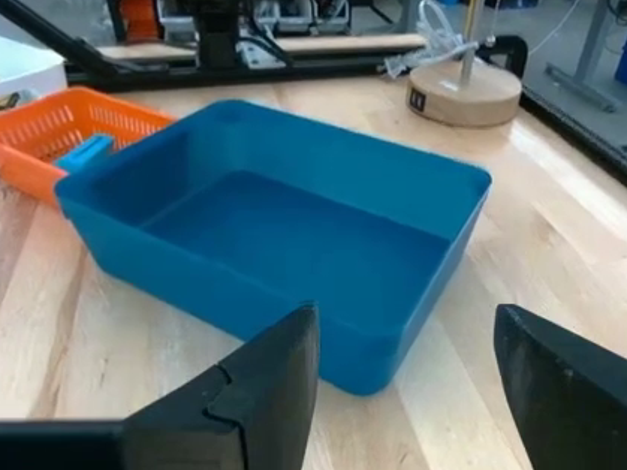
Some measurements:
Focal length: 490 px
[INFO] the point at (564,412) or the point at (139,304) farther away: the point at (139,304)
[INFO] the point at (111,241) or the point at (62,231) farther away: the point at (62,231)
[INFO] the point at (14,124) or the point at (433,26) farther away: the point at (433,26)
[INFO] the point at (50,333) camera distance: 32.3 cm
